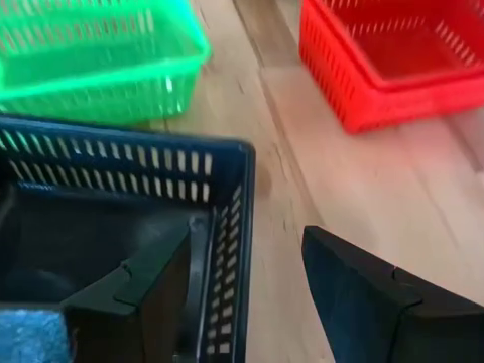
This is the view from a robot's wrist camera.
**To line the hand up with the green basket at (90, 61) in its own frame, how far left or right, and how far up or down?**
You'd move 11 cm left and 6 cm up.

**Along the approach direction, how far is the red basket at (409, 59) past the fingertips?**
Estimated 19 cm.

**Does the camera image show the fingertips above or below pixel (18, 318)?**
In the camera image, the fingertips are above pixel (18, 318).

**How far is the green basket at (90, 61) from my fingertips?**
About 22 cm straight-line.

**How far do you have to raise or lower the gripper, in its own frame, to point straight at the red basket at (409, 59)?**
Shift 6 cm up.

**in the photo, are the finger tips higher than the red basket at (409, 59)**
No.

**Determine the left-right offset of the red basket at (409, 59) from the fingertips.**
Around 14 cm right.

